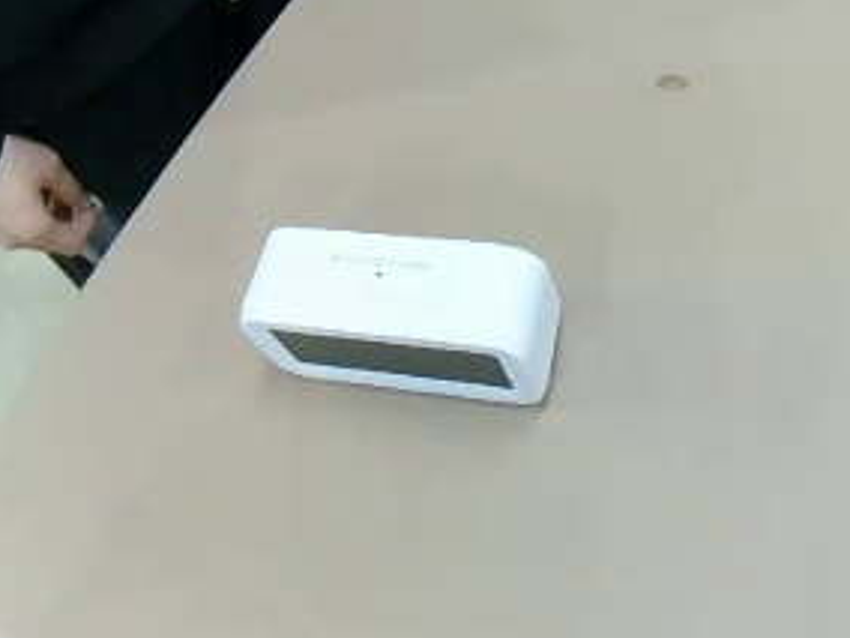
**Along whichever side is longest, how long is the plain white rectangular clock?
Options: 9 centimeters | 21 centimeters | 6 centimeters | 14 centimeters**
14 centimeters

